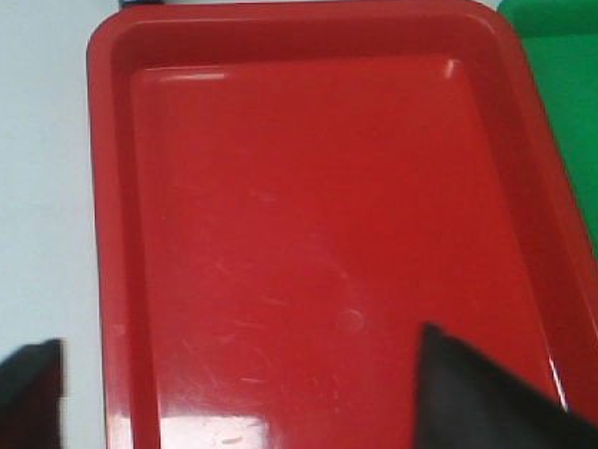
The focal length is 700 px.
What's the distance from my viewpoint to point (x=58, y=383) in m?
0.10 m.
What's the distance from my viewpoint to point (x=382, y=409) in m?
0.37 m.
What's the distance from my viewpoint to point (x=380, y=254) in m?
0.41 m.
What's the distance from my viewpoint to point (x=353, y=385) in m?
0.38 m.
What's the distance from my viewpoint to point (x=192, y=339) in m?
0.37 m.
What's the distance from my viewpoint to point (x=245, y=244) in m?
0.40 m.
Distance of point (x=475, y=299) from camera < 0.31 m? Return a boolean.
False
Checking: how far is point (x=58, y=383) from point (x=245, y=244) in m?
0.29 m.
